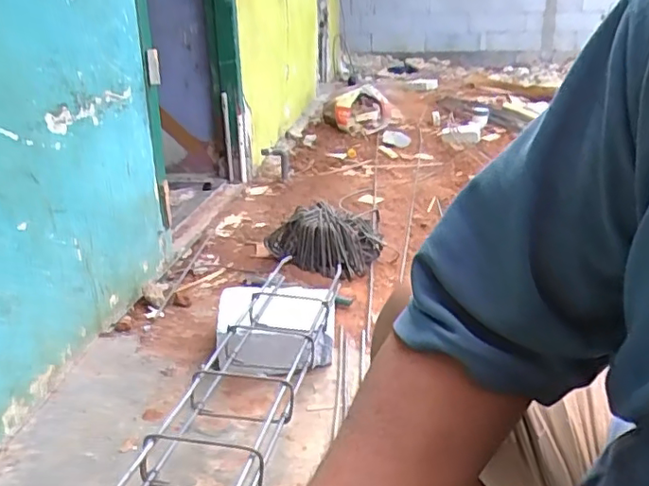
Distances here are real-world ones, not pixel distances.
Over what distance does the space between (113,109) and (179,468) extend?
0.818 m

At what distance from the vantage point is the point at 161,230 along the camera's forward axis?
5.158 ft

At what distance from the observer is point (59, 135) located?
1097 mm

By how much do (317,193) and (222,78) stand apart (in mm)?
599

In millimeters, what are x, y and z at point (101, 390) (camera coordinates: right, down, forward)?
(-412, 272, 1093)

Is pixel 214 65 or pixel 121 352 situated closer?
pixel 121 352

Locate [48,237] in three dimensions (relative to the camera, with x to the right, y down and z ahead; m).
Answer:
(-0.501, -0.009, 1.074)

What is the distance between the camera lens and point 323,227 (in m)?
1.526

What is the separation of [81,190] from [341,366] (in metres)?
0.629

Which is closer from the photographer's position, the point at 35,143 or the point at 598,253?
the point at 598,253

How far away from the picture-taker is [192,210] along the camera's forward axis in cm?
203.1

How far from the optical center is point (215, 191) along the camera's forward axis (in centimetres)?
223.5

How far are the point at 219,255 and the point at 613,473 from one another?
1414mm

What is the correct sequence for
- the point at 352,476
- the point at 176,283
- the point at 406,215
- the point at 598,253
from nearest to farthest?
the point at 598,253, the point at 352,476, the point at 176,283, the point at 406,215

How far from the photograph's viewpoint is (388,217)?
1.990 metres

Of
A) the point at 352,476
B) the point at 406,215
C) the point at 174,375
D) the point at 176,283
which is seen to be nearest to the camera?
the point at 352,476

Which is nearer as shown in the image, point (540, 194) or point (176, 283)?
point (540, 194)

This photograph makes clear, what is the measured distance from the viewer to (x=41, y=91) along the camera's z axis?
1.045 meters

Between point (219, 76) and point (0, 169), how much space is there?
4.984 feet

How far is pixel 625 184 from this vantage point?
0.930ft

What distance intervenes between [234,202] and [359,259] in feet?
2.270

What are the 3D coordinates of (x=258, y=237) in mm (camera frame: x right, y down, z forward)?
(-203, -16, 1825)

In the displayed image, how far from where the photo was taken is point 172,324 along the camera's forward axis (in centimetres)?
132.3
